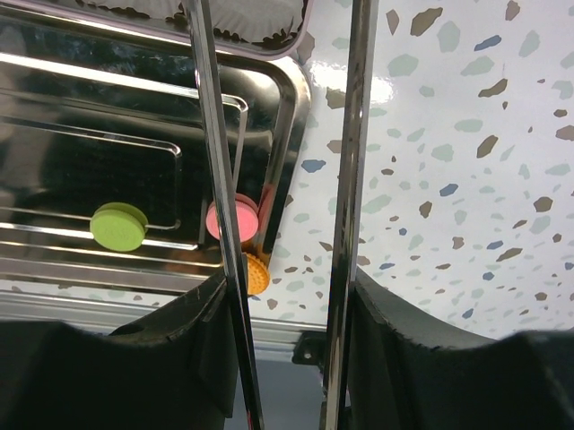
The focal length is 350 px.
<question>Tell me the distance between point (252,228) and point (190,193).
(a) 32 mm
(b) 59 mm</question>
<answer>b</answer>
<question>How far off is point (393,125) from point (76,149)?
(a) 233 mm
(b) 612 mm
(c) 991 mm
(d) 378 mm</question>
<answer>a</answer>
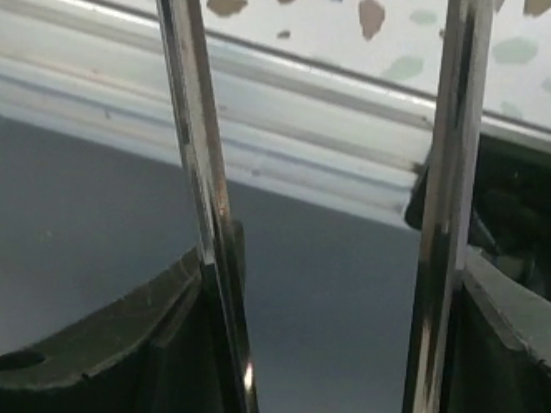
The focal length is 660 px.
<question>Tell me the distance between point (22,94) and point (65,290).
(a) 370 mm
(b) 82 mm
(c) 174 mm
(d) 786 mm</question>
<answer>c</answer>
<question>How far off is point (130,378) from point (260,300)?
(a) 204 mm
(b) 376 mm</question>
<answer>b</answer>
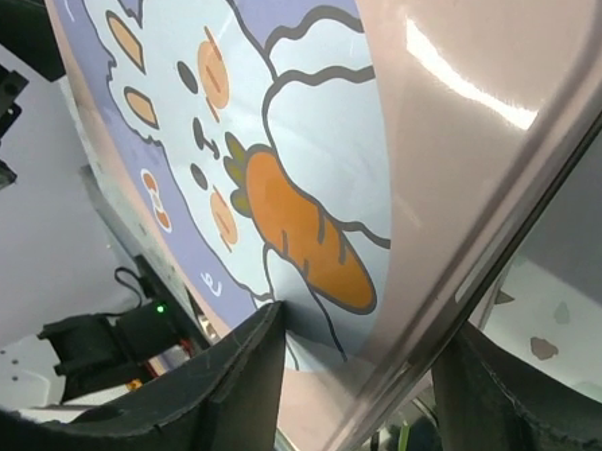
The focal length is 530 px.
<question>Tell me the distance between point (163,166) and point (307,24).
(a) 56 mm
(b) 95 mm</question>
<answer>b</answer>
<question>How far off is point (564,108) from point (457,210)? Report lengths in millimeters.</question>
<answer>25 mm</answer>
